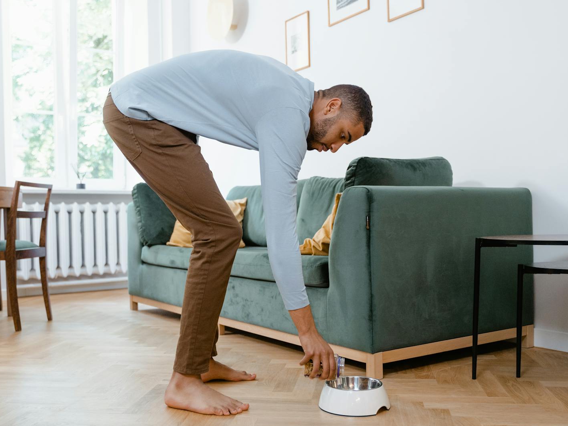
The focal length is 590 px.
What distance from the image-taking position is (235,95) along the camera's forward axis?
159 cm

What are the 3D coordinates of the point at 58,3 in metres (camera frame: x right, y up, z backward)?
(-1.84, 1.71, -4.81)

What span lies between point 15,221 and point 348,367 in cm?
192

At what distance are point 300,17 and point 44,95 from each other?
2.24 metres

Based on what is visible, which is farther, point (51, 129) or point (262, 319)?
point (51, 129)

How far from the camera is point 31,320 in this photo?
3347mm

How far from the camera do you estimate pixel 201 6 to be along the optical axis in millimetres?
4998

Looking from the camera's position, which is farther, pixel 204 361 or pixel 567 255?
pixel 567 255

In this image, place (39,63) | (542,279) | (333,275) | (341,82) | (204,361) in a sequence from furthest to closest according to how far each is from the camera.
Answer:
(39,63), (341,82), (542,279), (333,275), (204,361)

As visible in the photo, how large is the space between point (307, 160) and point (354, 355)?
1.91 m

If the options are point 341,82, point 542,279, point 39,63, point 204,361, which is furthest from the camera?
point 39,63

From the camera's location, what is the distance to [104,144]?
16.3ft

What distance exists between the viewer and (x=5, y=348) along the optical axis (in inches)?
102

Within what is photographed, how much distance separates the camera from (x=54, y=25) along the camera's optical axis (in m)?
4.78

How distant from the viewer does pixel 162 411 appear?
1687 mm

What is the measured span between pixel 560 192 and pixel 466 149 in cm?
50

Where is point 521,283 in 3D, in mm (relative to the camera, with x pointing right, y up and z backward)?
(785, -233, -1992)

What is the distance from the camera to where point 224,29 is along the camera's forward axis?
455 centimetres

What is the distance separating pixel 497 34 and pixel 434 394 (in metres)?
1.65

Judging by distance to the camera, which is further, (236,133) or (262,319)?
(262,319)

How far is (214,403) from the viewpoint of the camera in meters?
1.67

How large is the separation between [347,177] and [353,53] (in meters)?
1.47

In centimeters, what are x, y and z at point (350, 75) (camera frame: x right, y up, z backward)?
(38, 79, -343)
